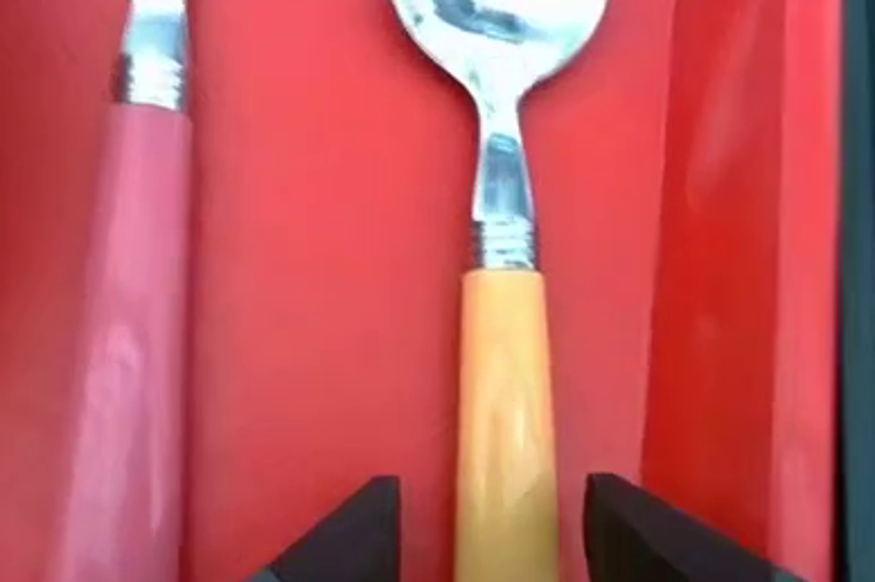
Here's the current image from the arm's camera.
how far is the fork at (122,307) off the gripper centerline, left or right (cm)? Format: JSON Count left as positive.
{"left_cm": 5.1}
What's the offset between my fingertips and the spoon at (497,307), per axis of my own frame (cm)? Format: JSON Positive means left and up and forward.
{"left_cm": -0.1, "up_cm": 2.6, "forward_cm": 1.2}
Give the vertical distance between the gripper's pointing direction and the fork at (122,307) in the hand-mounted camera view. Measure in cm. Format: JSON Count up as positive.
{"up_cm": 2.9}
